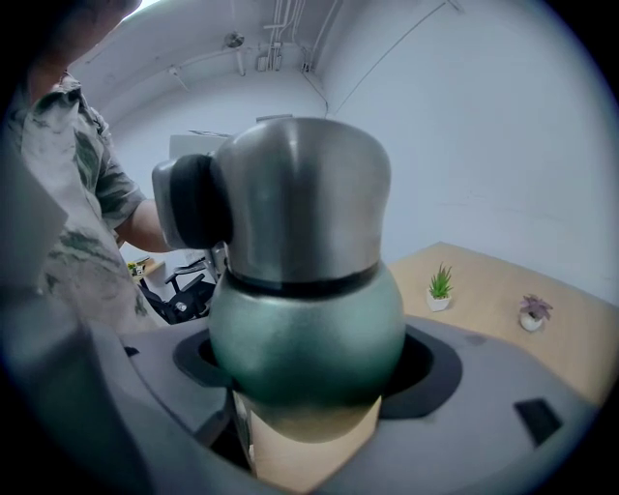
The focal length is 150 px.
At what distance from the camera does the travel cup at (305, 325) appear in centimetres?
I'd say 5.6 cm.

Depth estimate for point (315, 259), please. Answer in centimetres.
Maybe 6.0 cm.

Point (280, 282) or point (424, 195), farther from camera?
Point (424, 195) is farther.

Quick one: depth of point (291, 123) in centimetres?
The depth is 5.5 cm.

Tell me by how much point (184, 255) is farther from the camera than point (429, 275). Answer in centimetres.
Depth difference is 69.7 cm.

